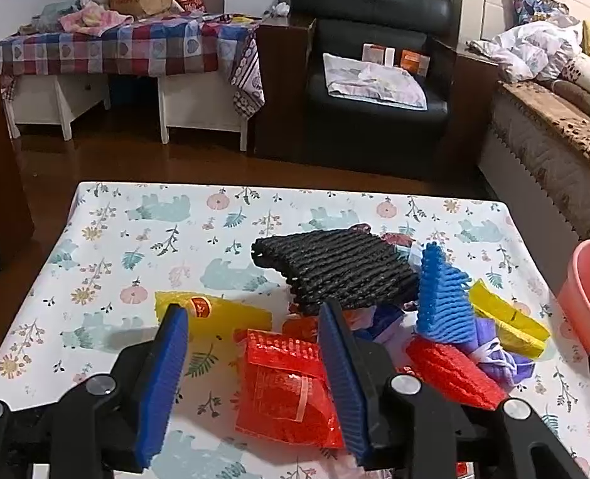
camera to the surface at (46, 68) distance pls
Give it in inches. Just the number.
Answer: 51.3
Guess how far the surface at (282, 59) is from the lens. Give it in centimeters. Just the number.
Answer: 124.8
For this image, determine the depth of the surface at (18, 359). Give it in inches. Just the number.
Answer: 8.6
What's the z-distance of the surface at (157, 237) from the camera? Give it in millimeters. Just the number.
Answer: 355
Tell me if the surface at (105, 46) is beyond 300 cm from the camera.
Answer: nope
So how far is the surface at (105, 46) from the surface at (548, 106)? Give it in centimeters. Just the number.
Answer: 163.8
